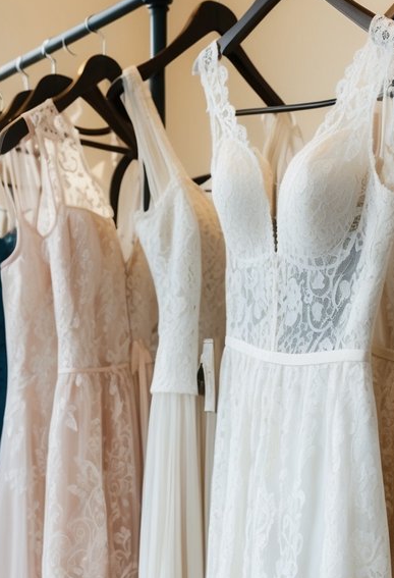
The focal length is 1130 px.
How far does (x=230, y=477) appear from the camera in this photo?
1.57 meters

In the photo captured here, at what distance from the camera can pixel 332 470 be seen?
4.55ft

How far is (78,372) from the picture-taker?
187 cm

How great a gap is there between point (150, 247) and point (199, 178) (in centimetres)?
79

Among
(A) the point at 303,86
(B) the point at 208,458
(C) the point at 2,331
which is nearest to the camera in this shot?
(B) the point at 208,458

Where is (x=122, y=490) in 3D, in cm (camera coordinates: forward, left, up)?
(189, 13, -34)

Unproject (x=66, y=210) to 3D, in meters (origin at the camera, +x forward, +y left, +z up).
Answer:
(1.87, 0.21, 0.13)

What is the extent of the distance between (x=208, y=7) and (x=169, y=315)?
1.71ft

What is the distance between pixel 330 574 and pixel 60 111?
3.23 ft

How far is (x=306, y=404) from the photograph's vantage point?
146 cm

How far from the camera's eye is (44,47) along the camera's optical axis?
7.22 feet

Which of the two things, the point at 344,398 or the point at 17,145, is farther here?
the point at 17,145

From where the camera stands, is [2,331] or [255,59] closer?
[2,331]

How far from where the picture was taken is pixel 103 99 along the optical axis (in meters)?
2.00

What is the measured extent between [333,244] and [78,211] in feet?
1.84

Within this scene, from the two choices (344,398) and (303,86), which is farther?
(303,86)

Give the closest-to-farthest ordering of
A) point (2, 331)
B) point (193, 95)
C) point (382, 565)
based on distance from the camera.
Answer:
point (382, 565), point (2, 331), point (193, 95)

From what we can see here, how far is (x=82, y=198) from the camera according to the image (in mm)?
1922

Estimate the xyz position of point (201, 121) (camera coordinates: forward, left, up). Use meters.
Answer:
(3.93, -0.01, 0.57)

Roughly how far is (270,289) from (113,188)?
89 centimetres

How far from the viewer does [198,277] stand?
177 cm

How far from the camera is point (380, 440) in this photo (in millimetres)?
1515

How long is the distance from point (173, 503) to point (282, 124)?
622mm
